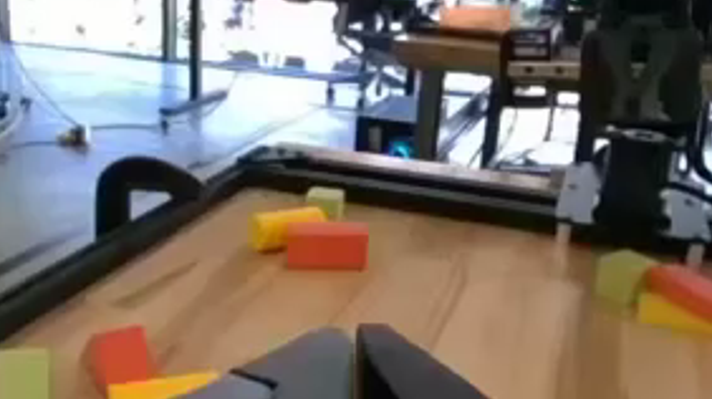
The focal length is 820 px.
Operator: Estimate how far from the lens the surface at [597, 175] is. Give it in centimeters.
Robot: about 76.4cm
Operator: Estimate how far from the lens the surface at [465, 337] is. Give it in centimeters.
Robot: about 54.7cm
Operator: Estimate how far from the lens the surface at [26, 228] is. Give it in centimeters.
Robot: about 298.0cm
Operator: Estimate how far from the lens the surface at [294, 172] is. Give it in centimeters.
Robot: about 82.9cm
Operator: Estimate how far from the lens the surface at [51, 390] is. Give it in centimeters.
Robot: about 42.0cm
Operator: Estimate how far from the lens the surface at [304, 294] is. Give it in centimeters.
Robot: about 59.2cm
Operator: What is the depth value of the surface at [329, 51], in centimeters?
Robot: about 478.7cm
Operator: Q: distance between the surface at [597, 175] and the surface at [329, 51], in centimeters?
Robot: about 412.6cm
